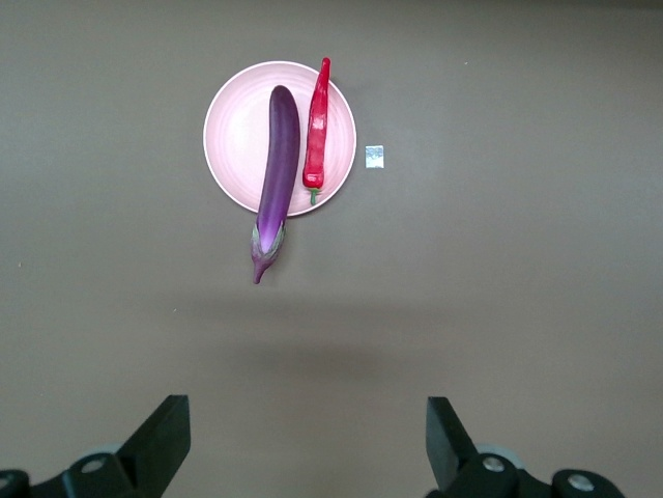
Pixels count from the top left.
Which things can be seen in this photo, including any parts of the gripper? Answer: An eggplant, a red chili pepper, a pink plate, a small pale square scrap and two dark gripper fingers are in view.
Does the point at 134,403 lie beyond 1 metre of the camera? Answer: no
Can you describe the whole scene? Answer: A purple eggplant and a red chili pepper lie on a pink plate, with the eggplant's stem end hanging over the rim. A small pale scrap sits to the right of the plate on a plain grayish surface. Two dark gripper fingers reach in from the bottom corners.
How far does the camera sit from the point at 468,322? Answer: 0.565 metres
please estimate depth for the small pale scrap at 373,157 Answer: 0.548 metres
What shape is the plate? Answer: The plate is round.
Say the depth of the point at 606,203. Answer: 0.554 metres
